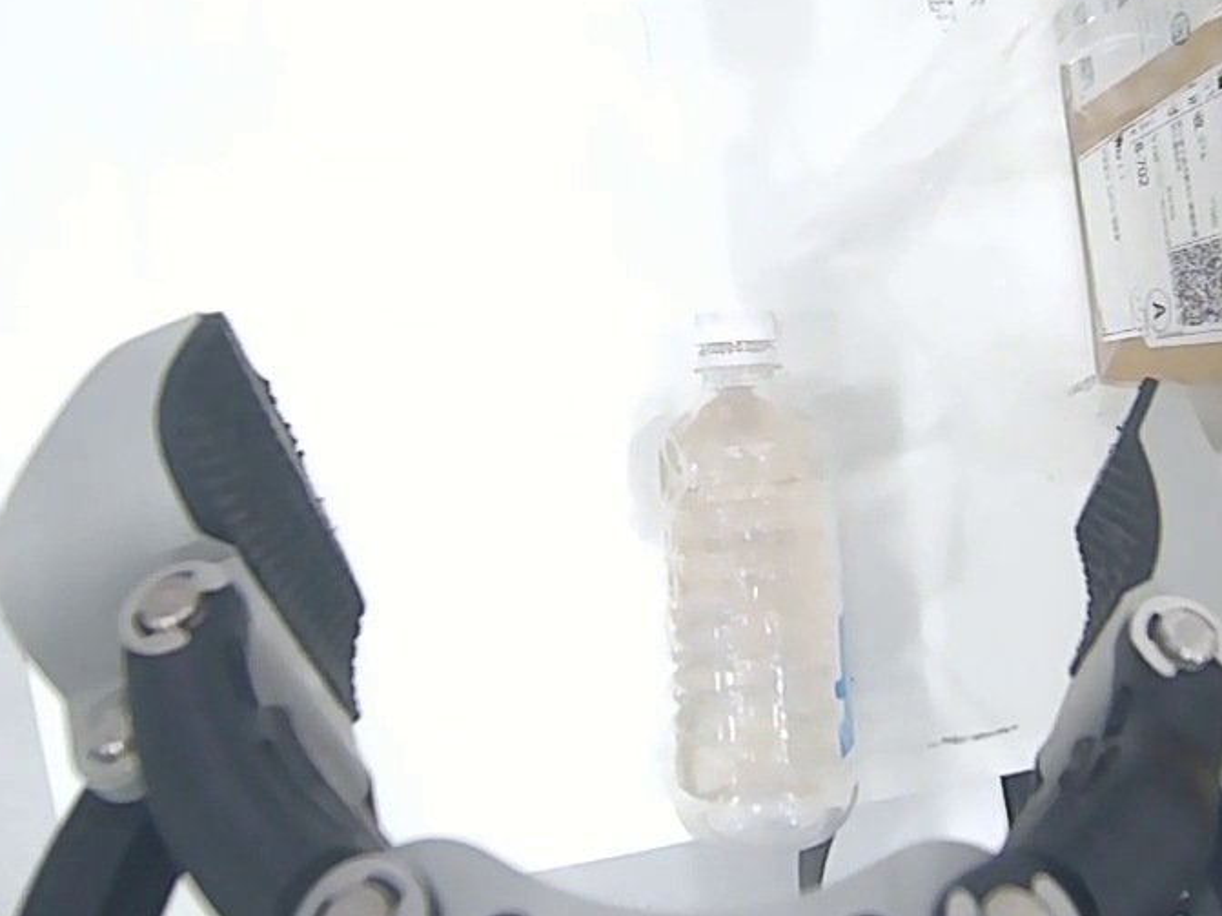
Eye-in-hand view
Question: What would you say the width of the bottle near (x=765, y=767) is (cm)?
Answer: around 5.6 centimeters

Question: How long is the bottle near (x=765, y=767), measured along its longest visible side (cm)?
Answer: around 17.2 centimeters

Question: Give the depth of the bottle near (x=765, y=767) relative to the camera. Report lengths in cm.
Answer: around 27.8 centimeters

